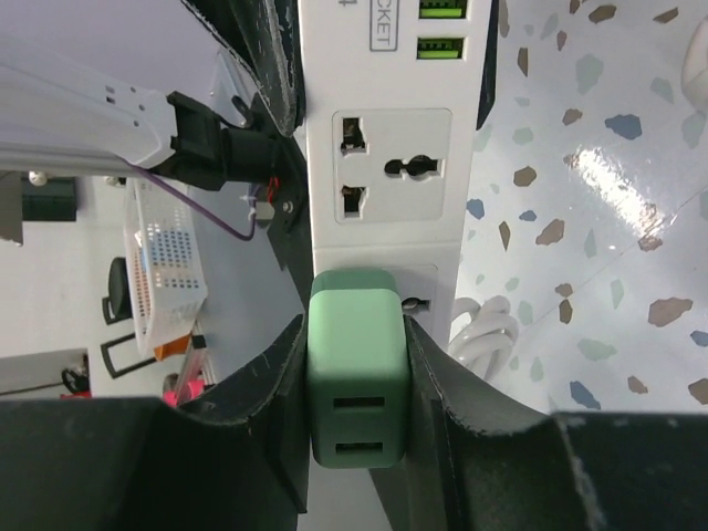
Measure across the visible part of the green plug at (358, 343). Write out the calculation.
Actual size ≈ 5.6 cm
Edges: (358, 268), (358, 467)
Apparent size = 467 - 268 = 199 px
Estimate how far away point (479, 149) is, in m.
0.293
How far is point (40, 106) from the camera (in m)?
0.334
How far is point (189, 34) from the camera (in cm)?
66.5
